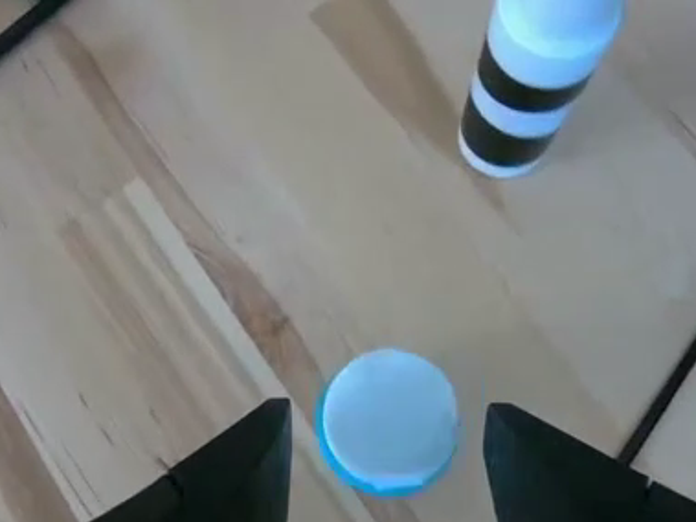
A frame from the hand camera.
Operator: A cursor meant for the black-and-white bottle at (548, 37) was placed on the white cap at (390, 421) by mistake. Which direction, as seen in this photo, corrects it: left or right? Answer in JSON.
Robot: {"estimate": "right"}
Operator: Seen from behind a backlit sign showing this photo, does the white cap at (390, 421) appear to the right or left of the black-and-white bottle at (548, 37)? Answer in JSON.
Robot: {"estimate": "right"}
